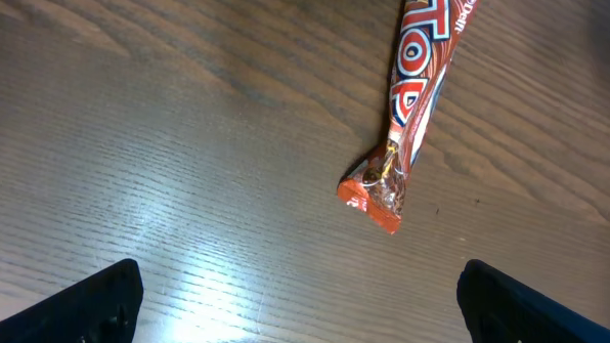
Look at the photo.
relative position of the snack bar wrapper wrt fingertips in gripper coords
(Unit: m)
0.091 m right, then 0.069 m up, then 0.164 m forward.
